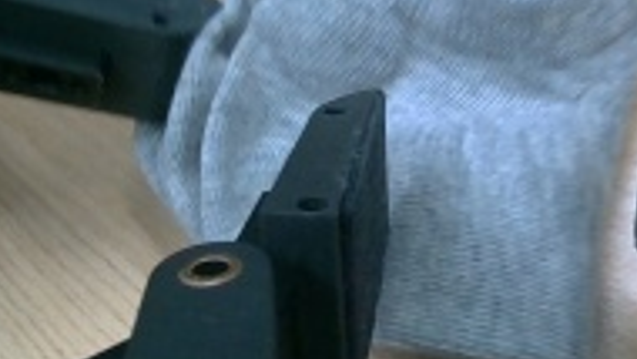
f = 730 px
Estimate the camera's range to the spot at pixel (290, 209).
0.070 m

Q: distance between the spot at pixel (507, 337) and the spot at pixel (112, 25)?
0.082 m

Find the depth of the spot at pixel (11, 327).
0.156 m

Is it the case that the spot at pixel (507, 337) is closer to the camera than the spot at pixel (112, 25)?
yes

